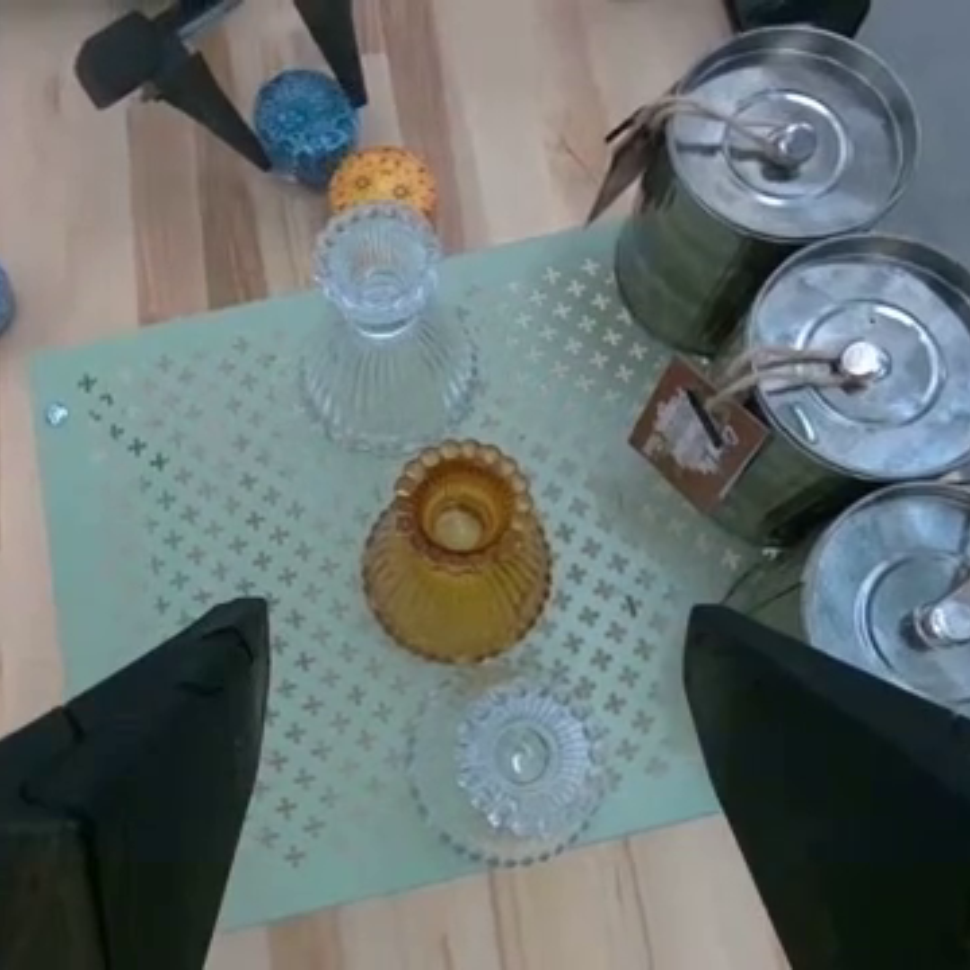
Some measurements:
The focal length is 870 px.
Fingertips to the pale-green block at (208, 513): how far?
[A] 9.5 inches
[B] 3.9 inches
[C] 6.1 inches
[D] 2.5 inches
[A] 9.5 inches
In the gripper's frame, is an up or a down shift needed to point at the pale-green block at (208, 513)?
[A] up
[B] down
[B] down
